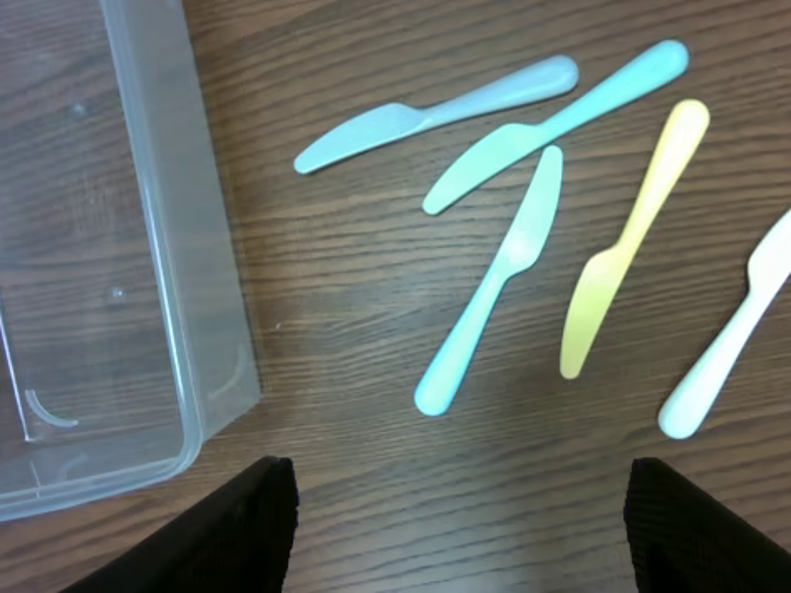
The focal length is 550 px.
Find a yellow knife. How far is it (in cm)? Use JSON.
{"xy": [687, 121], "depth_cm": 30.7}
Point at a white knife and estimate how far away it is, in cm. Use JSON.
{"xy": [788, 238], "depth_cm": 30.6}
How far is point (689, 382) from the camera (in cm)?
31.0
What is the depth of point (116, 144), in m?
0.340
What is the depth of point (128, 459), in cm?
29.0
